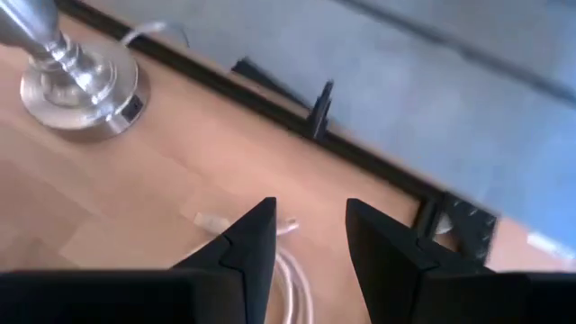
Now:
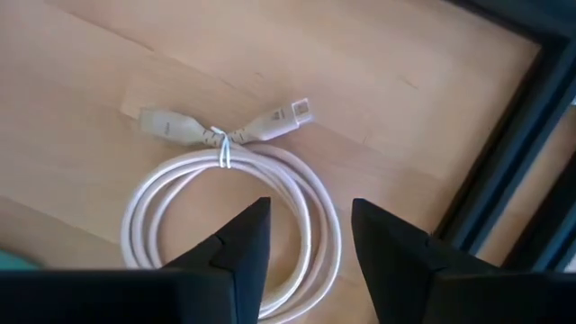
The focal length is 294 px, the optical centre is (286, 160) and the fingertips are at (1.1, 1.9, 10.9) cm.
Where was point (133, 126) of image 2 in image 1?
[187, 223]
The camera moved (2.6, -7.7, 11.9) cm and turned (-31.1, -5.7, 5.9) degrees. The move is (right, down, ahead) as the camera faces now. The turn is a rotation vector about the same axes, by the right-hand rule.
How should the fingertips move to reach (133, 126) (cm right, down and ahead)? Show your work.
Same point in image 1: (187, 223)
Lens distortion: small
With the camera's turn undone = (187, 223) rotated by (31.1, 5.7, -5.9) degrees = (216, 68)
Shift in x = 216 - 133 = 83 px
Pixels from centre = 216 - 286 = -70 px
Depth = (focal length × move right - pixels from centre × move ahead) / shift = (294 × 2.6 - (-70) × 11.9) / 83 = (764.4 - (-833)) / 83 = 1597.4 / 83 = 19.2 cm
Right of the camera ≈ -10.1 cm
Down from the camera ≈ -2.3 cm
From the fingertips = (right, down, depth) - fingertips = (-10.1, -2.3, 19.2) - (1.1, 1.9, 10.9) = (-11.2, -4.2, 8.3) cm
Would the fingertips close on that exact spot? no
